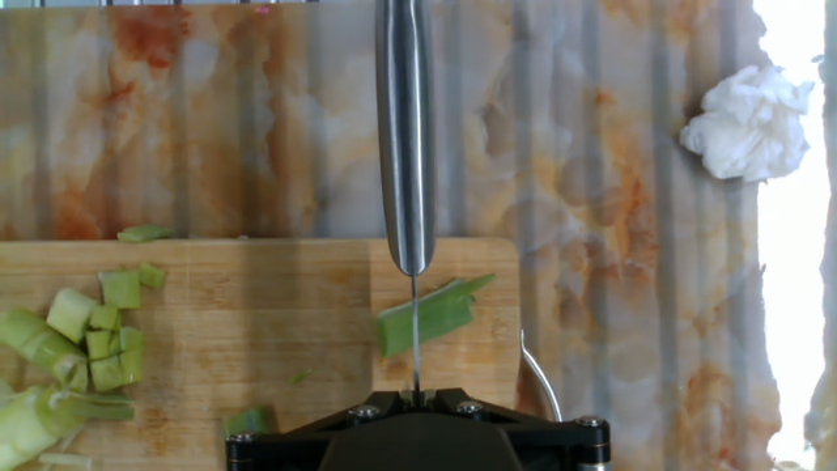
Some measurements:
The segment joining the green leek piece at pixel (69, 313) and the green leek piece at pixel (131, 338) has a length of 0.033 metres.
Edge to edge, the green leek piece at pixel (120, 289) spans 0.020 metres.
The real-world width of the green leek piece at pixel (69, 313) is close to 0.021 metres.
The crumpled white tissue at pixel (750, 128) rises 0.035 metres from the table.
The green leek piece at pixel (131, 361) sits 0.318 metres from the camera.
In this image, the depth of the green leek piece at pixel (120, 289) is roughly 0.324 metres.
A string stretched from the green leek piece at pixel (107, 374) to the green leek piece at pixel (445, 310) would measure 0.182 metres.
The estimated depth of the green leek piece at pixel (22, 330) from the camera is 0.310 metres.
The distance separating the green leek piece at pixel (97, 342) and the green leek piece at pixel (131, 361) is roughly 0.020 metres.
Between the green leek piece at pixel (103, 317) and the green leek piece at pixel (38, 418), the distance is 0.061 metres.
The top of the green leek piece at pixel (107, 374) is 0.034 metres above the table.
